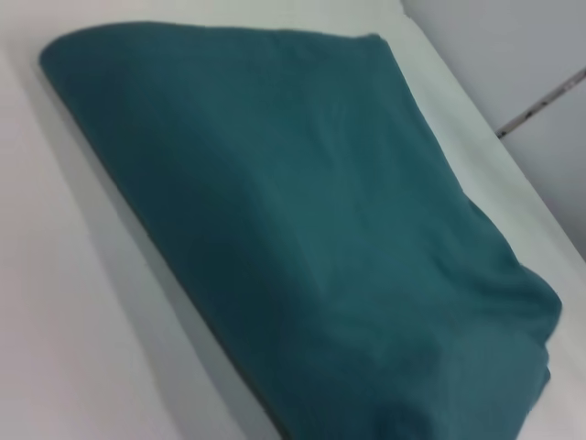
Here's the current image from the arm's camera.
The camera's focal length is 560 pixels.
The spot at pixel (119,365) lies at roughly 17.8 cm from the camera.
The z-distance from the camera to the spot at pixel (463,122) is 62.1 cm.
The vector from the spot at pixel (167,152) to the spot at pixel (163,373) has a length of 8.2 cm.
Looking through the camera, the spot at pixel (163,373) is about 18.7 cm away.
